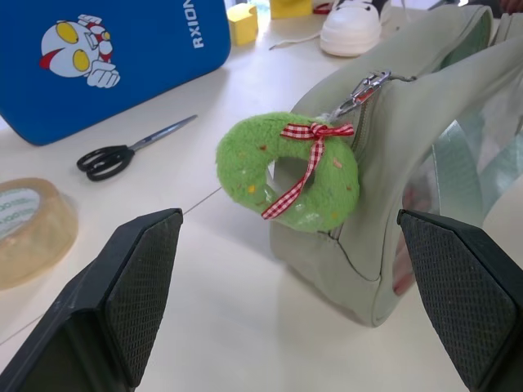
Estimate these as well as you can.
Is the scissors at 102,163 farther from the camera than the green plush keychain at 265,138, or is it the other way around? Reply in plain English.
In terms of distance to the camera, between the scissors at 102,163 and the green plush keychain at 265,138 the larger belongs to the scissors.
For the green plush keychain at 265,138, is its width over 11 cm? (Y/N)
N
